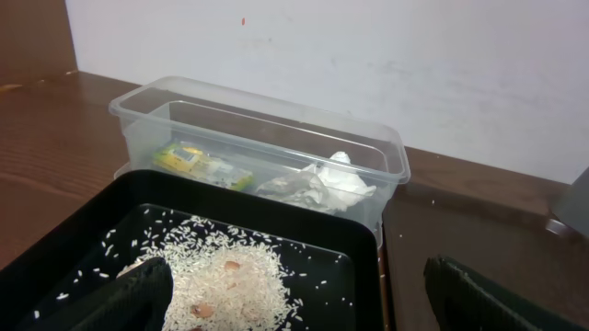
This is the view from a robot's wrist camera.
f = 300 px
As the gripper's camera sees it, which way, up or down, to aim at the black tray located at column 38, row 276?
1: up
2: down
2
Determine the axial distance between the fingertips and the black tray located at column 38, row 276.
1: 93 mm
2: 137 mm
1
Which way is the black tray located at column 38, row 276, left or right of the gripper jaws?
1: left
2: right
1
